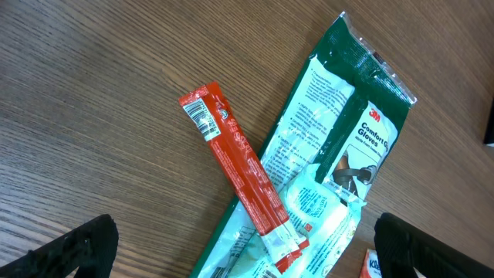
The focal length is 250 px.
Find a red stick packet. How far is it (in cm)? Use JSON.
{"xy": [204, 104], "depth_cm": 19.2}
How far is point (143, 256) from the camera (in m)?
0.193
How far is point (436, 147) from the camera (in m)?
0.307
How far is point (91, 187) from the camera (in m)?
0.176
